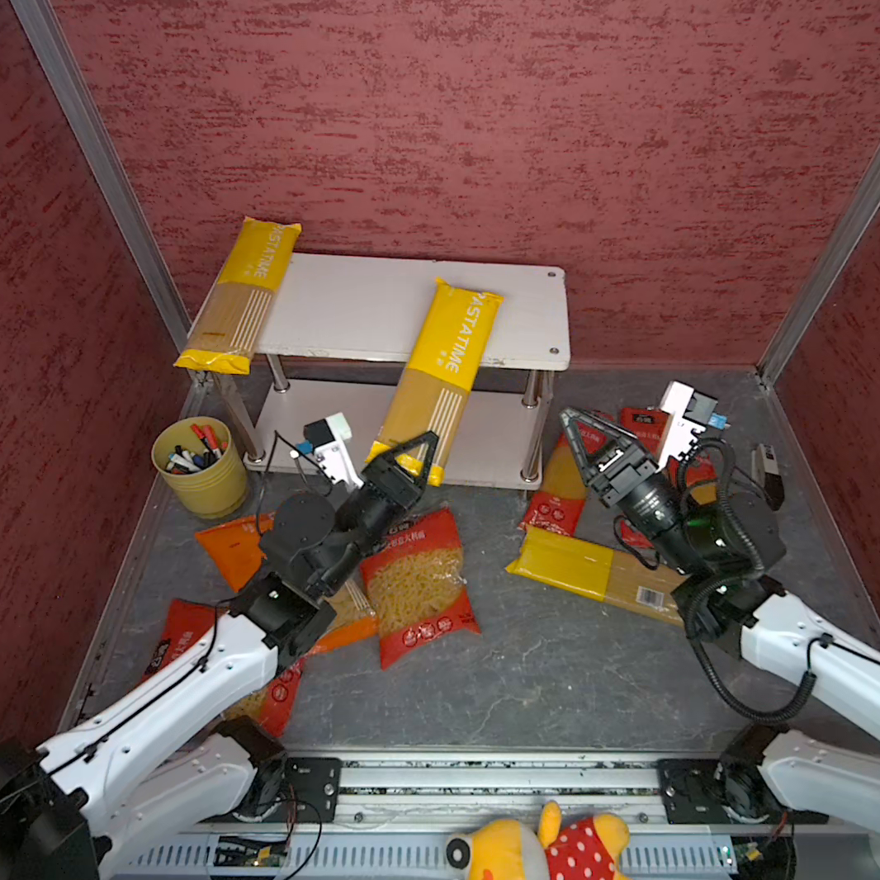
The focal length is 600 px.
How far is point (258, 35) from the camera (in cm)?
78.8
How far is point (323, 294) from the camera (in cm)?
84.1
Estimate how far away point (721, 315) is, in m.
1.164
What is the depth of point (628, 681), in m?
0.849
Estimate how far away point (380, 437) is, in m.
0.680
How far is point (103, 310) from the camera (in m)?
0.947
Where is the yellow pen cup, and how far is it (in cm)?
(198, 457), 98.0 cm
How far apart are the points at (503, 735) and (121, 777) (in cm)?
50.4
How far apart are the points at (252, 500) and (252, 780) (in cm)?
47.5
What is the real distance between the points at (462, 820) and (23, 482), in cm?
70.5
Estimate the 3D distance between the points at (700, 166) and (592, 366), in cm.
43.9
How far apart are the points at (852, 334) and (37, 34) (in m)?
1.295
